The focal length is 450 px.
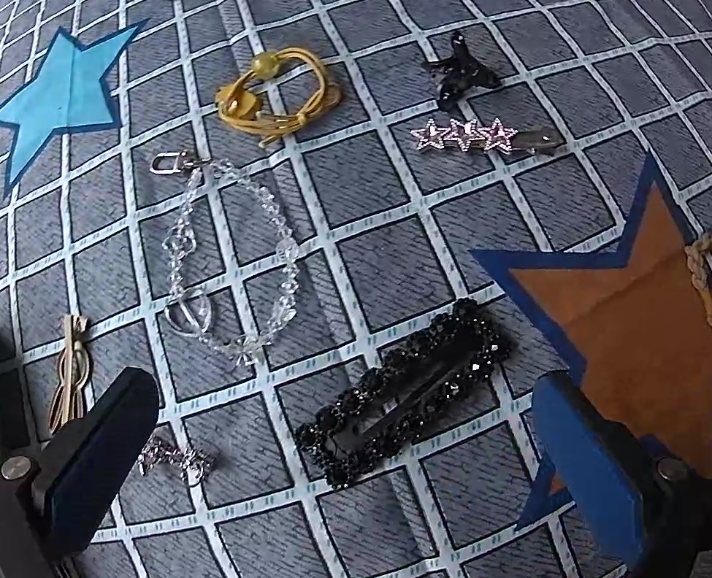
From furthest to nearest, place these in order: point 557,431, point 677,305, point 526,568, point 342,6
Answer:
point 342,6 → point 677,305 → point 526,568 → point 557,431

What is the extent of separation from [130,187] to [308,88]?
0.310ft

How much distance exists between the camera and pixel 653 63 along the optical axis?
0.618ft

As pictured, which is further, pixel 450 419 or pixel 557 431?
pixel 450 419

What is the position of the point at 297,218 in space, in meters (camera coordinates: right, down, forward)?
(-0.023, -0.028, 0.176)

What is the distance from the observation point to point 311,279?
0.17m

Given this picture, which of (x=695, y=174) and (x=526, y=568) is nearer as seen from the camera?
(x=526, y=568)

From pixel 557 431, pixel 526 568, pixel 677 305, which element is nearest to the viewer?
pixel 557 431

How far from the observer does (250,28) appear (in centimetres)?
20.6

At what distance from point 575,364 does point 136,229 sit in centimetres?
18.7

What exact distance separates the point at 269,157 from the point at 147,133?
0.221 ft

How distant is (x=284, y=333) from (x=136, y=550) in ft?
0.36

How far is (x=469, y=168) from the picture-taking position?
0.18m

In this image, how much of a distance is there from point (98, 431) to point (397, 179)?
0.14 m

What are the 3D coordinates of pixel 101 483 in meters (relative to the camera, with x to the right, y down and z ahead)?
(-0.051, 0.041, 0.076)

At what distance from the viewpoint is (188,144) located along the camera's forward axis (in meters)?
0.19

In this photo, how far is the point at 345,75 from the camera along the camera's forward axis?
0.19m

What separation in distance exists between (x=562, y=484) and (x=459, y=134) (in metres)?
0.14

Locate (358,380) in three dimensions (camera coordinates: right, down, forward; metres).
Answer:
(0.001, 0.033, 0.158)

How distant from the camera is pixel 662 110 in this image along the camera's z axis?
181 mm

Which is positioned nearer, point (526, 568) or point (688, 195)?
point (526, 568)

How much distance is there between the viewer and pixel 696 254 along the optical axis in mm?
155

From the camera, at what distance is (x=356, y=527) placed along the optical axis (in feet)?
0.47
